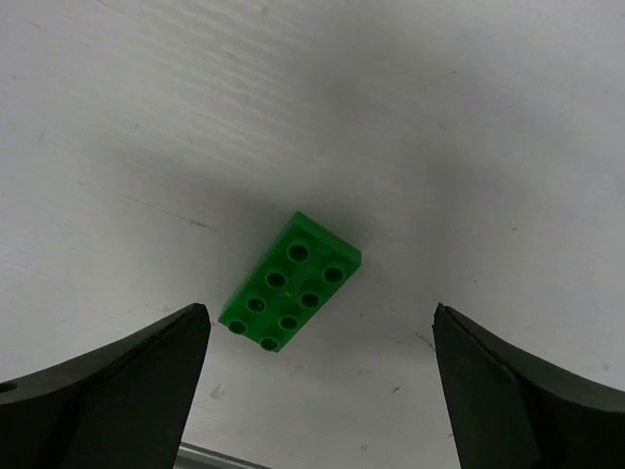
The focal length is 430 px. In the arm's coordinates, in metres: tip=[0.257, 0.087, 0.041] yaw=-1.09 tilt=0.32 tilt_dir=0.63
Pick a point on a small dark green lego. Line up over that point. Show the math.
Small dark green lego: at (308, 263)
Spot straight below the gripper: (325, 281)
Gap right in the picture ≈ -0.006 m
Gap up in the picture ≈ 0.008 m
Picture right, in the arm's axes = (cos(yaw), sin(yaw)) = (cos(-1.09), sin(-1.09)) = (0.462, -0.887)
Picture up, in the arm's axes = (-sin(yaw), cos(yaw)) = (0.887, 0.462)
Move = gap right × picture right + gap up × picture up = -0.006 × (0.462, -0.887) + 0.008 × (0.887, 0.462) = (0.004, 0.009) m
Goal = tip + move = (0.257, 0.087) + (0.004, 0.009) = (0.261, 0.096) m
Distance to move = √(0.004² + 0.009²) = 0.010 m
Lined up already (within 0.02 m)? 0.010 < 0.02, so yes
